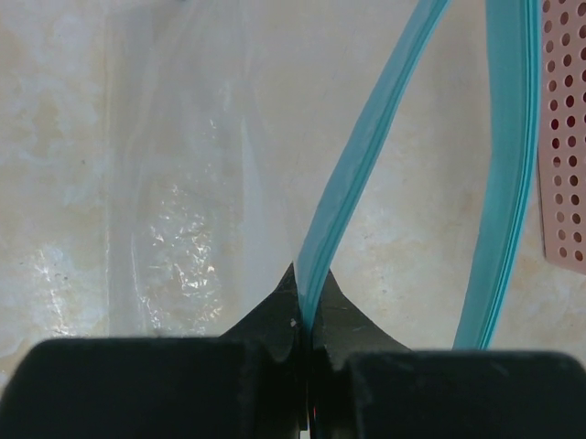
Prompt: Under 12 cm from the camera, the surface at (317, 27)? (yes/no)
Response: No

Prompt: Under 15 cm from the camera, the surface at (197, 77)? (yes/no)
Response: No

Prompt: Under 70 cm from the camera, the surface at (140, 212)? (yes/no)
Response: Yes

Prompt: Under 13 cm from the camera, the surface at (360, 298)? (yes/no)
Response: No

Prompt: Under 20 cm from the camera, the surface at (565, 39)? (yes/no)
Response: No

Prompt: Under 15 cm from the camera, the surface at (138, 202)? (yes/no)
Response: No

